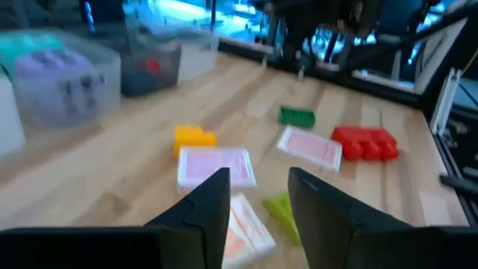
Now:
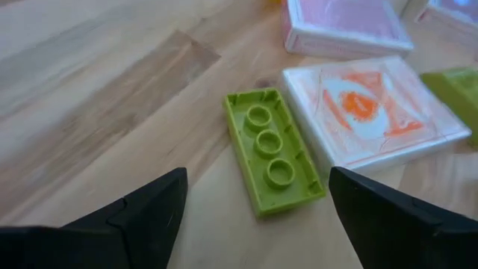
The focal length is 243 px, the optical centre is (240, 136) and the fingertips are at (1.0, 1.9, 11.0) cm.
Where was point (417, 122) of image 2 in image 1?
[242, 241]
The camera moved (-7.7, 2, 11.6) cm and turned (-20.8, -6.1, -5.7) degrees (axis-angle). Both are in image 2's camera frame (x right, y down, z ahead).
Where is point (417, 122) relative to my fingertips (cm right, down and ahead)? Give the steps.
Match in image 1: (242, 241)
Lens distortion: small
Without the rotation = (242, 241) rotated by (20.8, 6.1, 5.7) degrees = (262, 148)
Parallax in x = 262 − 417 = -155 px
Pixels from centre = 262 − 240 = 22 px
Depth = (focal length × move right − pixels from centre × move ahead) ÷ parallax = (243 × (-7.7) − 22 × 11.6) ÷ (-155) = (-1871.1 − 255.2) ÷ (-155) = -2126.3 ÷ (-155) = 13.7 cm
Right of the camera = (x − centre x) × depth ÷ focal length = (417 − 240) × 13.7 ÷ 243 = 10.0 cm
Down from the camera = (y − centre y) × depth ÷ focal length = (122 − 136) × 13.7 ÷ 243 = -0.8 cm
From the fingertips = (right, down, depth) − fingertips = (10.0, -0.8, 13.7) − (1.0, 1.9, 11.0) = (9.0, -2.7, 2.7) cm
Between the fingers? no
